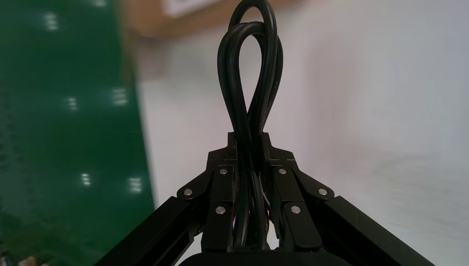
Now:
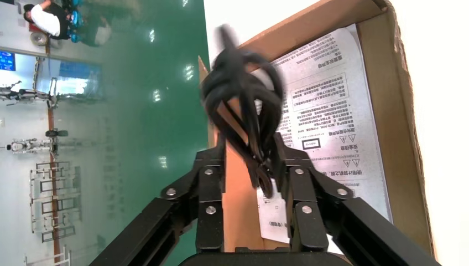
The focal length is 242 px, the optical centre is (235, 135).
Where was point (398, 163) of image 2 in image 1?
out of view
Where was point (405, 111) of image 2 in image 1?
out of view
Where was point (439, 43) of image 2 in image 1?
out of view
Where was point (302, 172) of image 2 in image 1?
on the gripper
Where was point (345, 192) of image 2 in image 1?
on the gripper
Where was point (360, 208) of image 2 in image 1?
on the gripper
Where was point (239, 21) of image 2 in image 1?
out of view
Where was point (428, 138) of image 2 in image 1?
out of view
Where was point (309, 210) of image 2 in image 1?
on the gripper
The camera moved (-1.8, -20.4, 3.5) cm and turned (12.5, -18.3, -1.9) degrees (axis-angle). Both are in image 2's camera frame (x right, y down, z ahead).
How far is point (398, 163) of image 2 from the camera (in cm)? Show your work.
Same point in image 1: out of view, so can't triangulate
Estimated depth ≈ 18.7 cm
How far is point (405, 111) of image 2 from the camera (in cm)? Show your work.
Same point in image 1: out of view, so can't triangulate
Estimated depth ≈ 18.2 cm
